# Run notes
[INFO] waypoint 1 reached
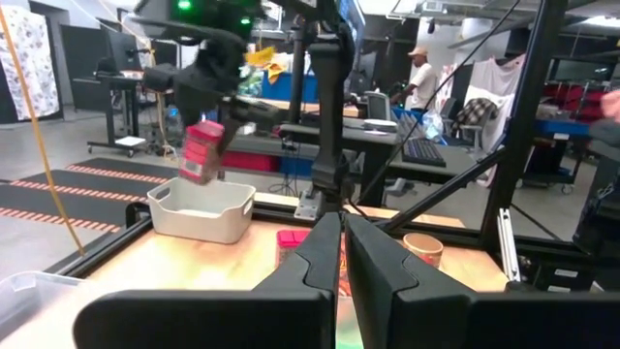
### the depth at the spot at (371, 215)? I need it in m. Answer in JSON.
{"answer_m": 0.82}

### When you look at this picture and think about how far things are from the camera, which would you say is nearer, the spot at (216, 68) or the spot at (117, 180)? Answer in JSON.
{"answer": "spot at (216, 68)"}

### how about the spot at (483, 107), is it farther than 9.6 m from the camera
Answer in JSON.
{"answer": false}

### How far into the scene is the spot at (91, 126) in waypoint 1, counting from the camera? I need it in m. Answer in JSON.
{"answer_m": 5.14}

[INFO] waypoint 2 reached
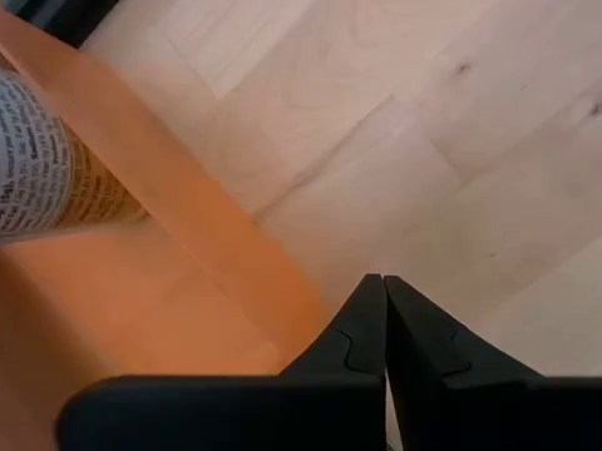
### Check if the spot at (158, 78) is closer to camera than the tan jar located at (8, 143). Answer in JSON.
{"answer": false}

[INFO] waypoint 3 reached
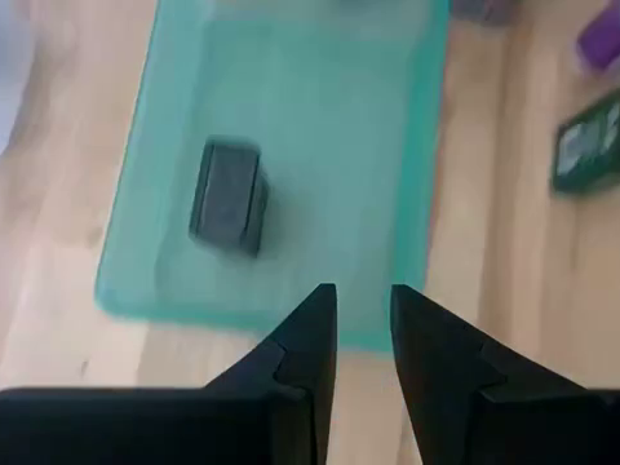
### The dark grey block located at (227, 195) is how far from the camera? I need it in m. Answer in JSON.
{"answer_m": 0.23}

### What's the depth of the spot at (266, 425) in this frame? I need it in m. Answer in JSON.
{"answer_m": 0.04}

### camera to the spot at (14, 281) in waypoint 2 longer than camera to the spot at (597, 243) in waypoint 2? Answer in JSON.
{"answer": true}

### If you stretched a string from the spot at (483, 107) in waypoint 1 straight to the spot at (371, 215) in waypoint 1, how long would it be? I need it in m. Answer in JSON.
{"answer_m": 3.89}

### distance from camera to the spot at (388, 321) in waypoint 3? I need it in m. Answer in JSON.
{"answer_m": 0.30}

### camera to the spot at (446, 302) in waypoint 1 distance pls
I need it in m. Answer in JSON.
{"answer_m": 0.04}

